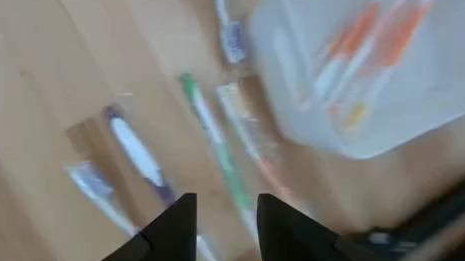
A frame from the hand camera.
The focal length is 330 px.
how far left right up down to get on the toothbrush located at <191, 87>
Answer in a sentence.

Go 0.016 metres to the left and 0.011 metres up.

Along the approach direction, how far must the gripper still advance to reach the toothbrush located at <191, 87>? Tell me briefly.

Approx. 0.167 metres.

